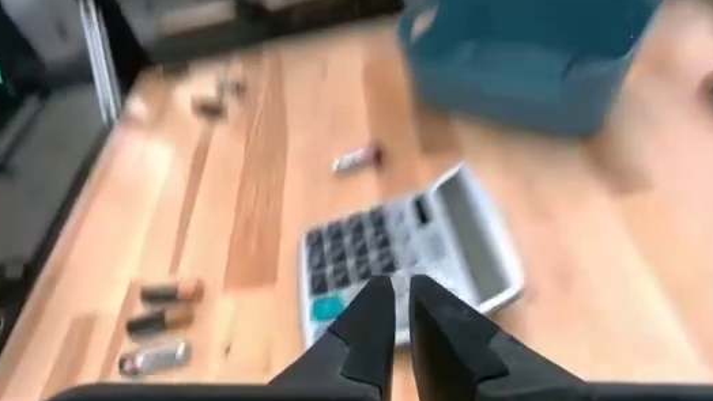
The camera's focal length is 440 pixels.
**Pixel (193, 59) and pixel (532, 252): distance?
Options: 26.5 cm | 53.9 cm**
53.9 cm

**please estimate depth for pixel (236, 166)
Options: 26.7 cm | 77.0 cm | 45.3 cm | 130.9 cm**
45.3 cm

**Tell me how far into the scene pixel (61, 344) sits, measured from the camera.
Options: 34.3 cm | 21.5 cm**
34.3 cm

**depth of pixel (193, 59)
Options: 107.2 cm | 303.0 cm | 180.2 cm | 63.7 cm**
63.7 cm

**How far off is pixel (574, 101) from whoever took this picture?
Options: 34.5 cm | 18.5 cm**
34.5 cm

